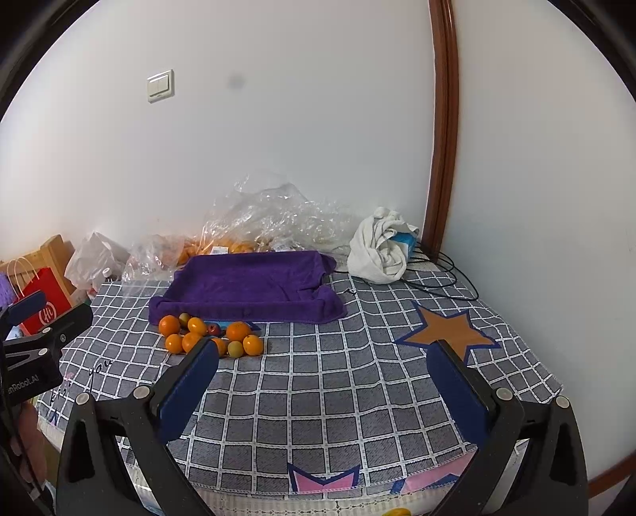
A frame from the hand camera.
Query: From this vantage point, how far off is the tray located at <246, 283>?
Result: 529 mm
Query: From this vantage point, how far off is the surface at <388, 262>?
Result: 527 mm
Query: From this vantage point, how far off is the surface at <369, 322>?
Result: 417 mm
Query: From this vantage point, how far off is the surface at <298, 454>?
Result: 225 mm
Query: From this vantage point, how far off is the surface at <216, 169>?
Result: 599 mm
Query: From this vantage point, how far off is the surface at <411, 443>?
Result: 225 mm
